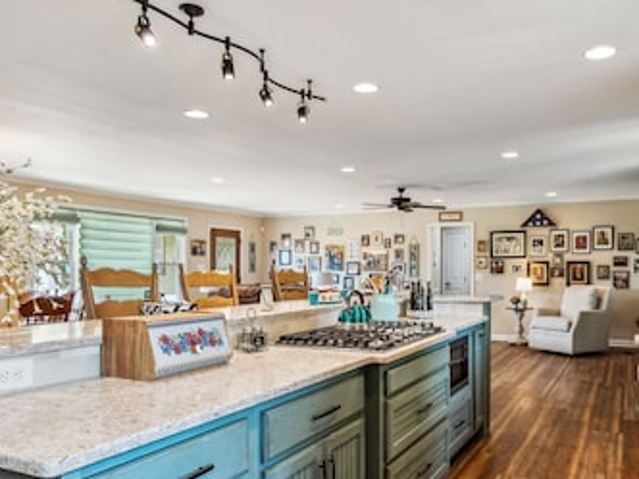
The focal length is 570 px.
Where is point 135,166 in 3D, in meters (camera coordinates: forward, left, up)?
(6.40, 1.94, 0.76)

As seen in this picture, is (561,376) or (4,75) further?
(561,376)

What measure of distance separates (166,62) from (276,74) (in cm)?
60

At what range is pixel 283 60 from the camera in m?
3.23

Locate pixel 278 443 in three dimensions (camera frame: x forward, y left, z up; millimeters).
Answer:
(1781, 125, -644)

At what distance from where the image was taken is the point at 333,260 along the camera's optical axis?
1102 centimetres

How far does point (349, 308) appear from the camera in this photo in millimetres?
3314

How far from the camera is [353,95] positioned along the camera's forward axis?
3800mm

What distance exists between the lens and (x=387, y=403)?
240 cm

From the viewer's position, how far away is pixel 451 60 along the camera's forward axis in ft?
10.3

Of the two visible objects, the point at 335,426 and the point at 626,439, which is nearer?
the point at 335,426

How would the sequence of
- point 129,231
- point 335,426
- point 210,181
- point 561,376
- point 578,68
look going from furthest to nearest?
point 129,231 → point 210,181 → point 561,376 → point 578,68 → point 335,426

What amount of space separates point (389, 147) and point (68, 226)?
4731mm

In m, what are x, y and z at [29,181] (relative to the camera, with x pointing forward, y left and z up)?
(7.47, 3.52, 0.68)

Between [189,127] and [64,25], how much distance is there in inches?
74.4

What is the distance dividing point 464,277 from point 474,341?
625 cm

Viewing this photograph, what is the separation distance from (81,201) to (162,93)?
4.85 m

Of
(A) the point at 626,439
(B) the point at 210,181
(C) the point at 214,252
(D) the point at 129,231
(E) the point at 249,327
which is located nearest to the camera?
(E) the point at 249,327

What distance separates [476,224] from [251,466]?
854 centimetres

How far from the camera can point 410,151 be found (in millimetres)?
5448

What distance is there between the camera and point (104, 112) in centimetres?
434

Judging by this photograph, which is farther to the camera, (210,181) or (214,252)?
(214,252)

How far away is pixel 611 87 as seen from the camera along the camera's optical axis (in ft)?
11.5
